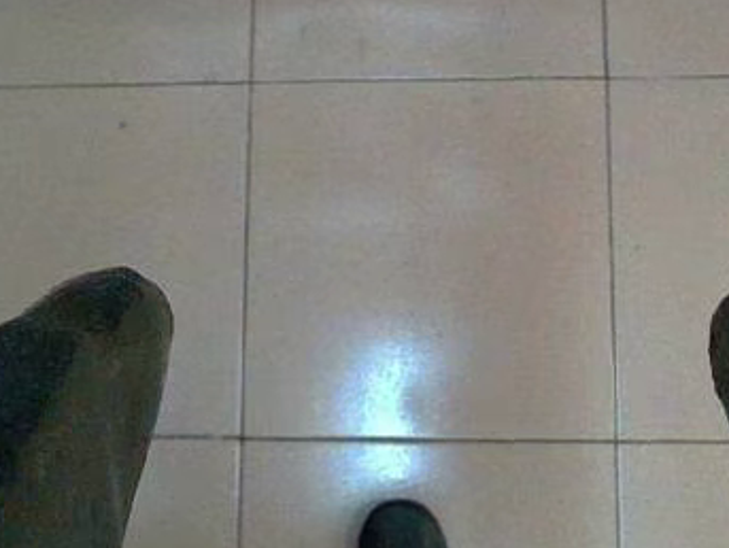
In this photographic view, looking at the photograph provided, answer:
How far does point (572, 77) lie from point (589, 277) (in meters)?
0.169

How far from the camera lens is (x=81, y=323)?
0.081m

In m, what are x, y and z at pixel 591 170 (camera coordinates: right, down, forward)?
(0.185, -0.084, 0.694)

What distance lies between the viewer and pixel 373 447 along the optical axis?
66.6 cm

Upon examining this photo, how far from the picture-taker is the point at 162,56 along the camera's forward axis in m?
0.737

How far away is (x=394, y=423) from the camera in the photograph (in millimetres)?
669

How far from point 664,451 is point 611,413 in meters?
0.049

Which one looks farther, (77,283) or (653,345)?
(653,345)

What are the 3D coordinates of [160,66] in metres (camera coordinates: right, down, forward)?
(-0.175, -0.178, 0.736)

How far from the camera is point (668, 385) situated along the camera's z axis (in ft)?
2.162

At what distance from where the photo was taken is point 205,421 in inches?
26.74

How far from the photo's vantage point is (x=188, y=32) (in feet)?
2.423

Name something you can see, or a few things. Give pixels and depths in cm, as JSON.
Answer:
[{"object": "tiled floor", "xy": [421, 215], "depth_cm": 69.8}]

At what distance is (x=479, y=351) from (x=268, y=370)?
0.553 ft

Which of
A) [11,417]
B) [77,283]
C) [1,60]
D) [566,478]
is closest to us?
[11,417]

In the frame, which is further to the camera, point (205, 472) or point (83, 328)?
point (205, 472)

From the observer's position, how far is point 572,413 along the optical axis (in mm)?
661

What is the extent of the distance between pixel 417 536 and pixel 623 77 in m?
0.406
